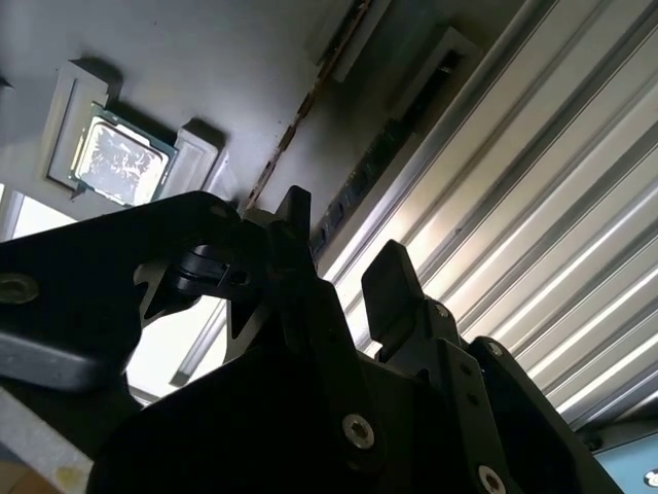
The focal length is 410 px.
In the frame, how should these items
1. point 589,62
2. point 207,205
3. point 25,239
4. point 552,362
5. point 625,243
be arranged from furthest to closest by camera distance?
point 552,362
point 625,243
point 589,62
point 207,205
point 25,239

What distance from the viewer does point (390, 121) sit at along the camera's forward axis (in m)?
0.17

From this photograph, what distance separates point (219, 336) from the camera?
0.24 m

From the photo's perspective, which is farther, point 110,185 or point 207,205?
point 110,185

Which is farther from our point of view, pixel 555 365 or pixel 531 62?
pixel 555 365

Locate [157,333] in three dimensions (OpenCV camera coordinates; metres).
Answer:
(-0.100, 0.052, 0.238)

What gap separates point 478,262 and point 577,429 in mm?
157

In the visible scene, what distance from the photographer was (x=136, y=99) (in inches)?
6.62

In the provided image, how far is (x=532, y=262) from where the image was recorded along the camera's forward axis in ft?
0.70

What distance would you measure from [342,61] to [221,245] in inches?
3.33

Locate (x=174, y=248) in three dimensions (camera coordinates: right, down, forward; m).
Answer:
(-0.034, 0.000, 0.089)

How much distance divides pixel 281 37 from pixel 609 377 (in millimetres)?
269

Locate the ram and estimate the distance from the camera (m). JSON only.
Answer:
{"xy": [360, 175], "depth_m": 0.177}

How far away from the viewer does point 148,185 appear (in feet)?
0.57

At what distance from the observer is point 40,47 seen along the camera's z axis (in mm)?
159

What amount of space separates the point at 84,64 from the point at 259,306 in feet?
0.42

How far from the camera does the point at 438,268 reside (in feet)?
0.70

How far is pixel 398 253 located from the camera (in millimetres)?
140
